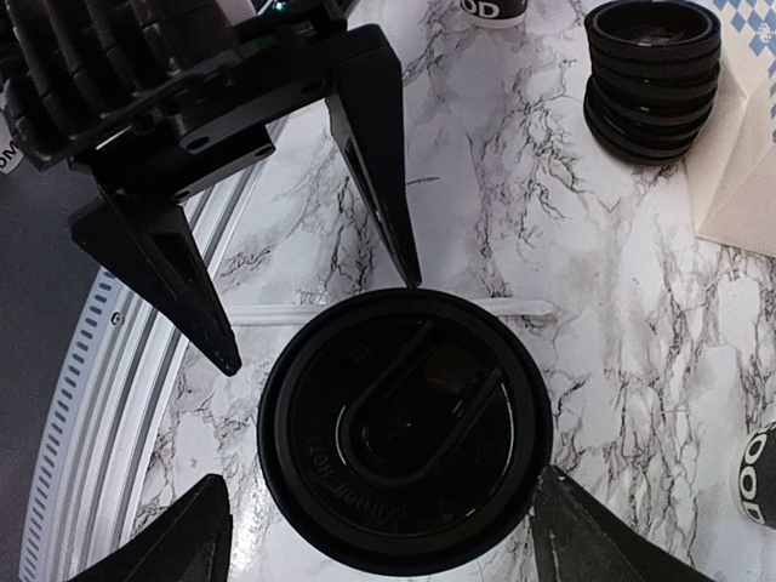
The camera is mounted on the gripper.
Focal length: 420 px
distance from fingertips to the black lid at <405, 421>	2.3 cm.
